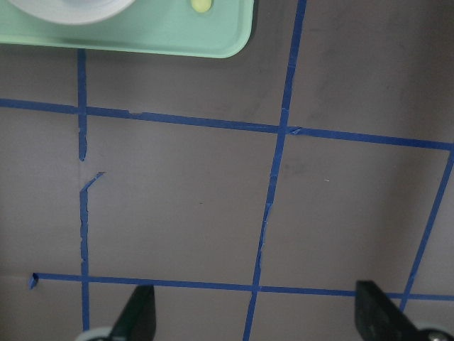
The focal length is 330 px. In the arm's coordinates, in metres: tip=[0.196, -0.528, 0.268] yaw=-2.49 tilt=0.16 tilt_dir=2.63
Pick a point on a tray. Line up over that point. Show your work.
Tray: at (153, 26)
Going straight down, the gripper lands at: (225, 164)
Gap right in the image ≈ -0.076 m
Gap up in the image ≈ 0.162 m
Image right, in the arm's axes = (cos(yaw), sin(yaw)) = (cos(-2.49), sin(-2.49)) = (-0.795, -0.606)
Image up, in the arm's axes = (-sin(yaw), cos(yaw)) = (0.606, -0.795)
Move = gap right · image right + gap up · image up = -0.076 · (-0.795, -0.606) + 0.162 · (0.606, -0.795) = (0.159, -0.083) m
New position = tip + move = (0.196, -0.528) + (0.159, -0.083) = (0.355, -0.611) m
Length of the move = √(0.159² + (-0.083)²) = 0.179 m
Lined up already (within 0.02 m)? 0.179 ≥ 0.02, so no
